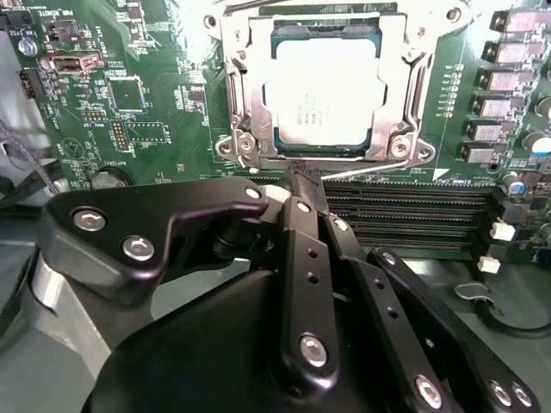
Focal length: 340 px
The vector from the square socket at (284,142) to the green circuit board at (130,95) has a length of 3.0 inches.
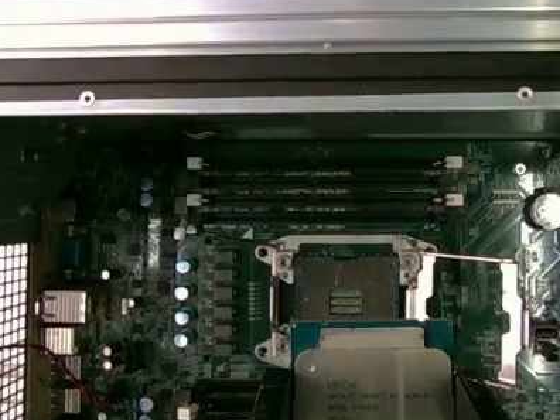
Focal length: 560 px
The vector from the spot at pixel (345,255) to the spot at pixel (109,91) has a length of 6.9 inches.
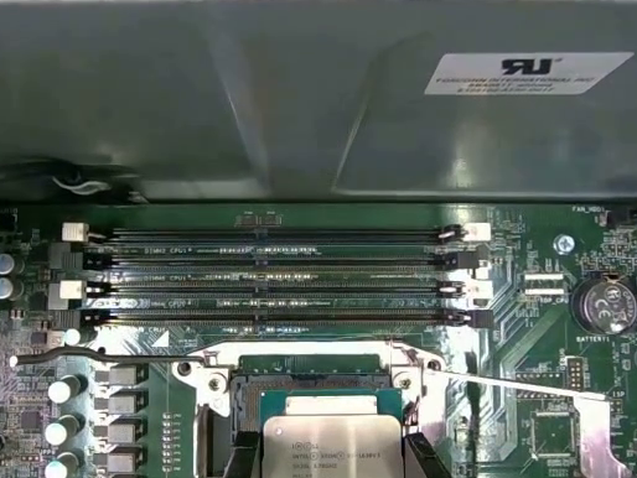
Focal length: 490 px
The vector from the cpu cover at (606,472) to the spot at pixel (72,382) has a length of 6.9 inches.
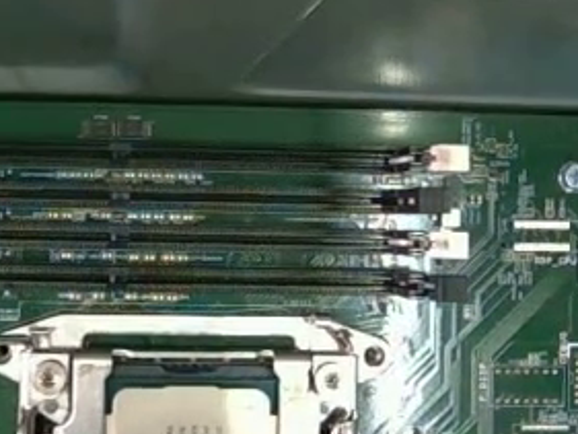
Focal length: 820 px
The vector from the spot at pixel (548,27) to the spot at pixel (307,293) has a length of 3.7 inches.
